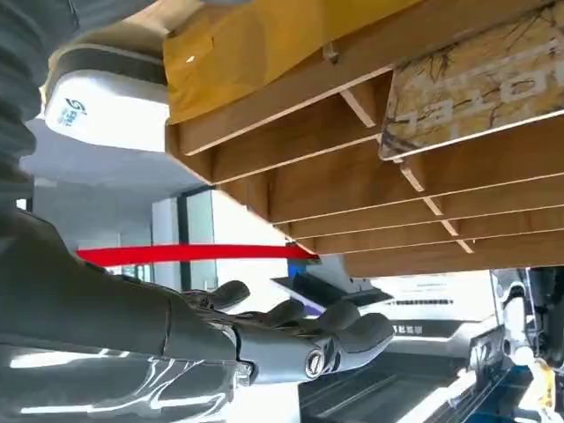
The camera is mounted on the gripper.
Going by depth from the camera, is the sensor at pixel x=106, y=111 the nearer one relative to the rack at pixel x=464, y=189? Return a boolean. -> false
